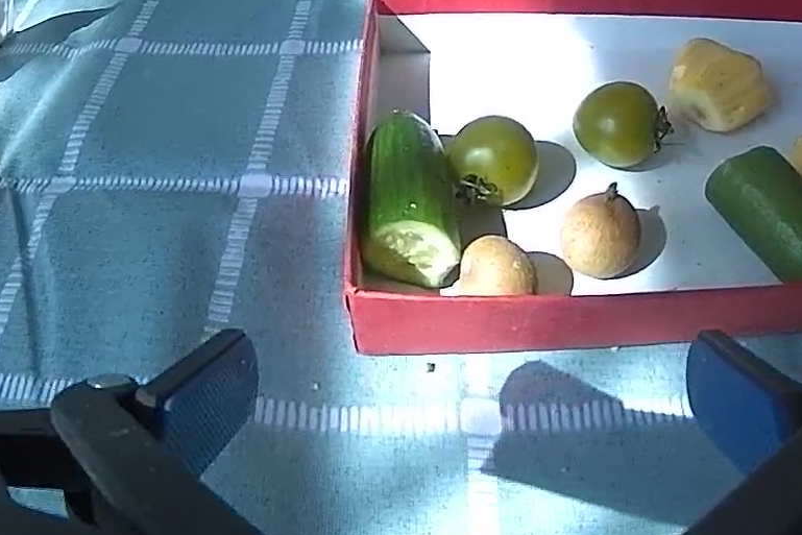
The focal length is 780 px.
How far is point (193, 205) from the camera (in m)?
0.295
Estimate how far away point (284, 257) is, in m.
0.280
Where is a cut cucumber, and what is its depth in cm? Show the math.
Location: (413, 239)
Edge pixels: (366, 197), (455, 202)
Apparent span = sqrt((455 - 366)^2 + (202 - 197)^2) = 89 px
True span: about 3.0 cm
Distance from the camera = focal length * true span / apparent span = 780 * 3.0 / 89 = 26.3 cm
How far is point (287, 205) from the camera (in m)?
0.300
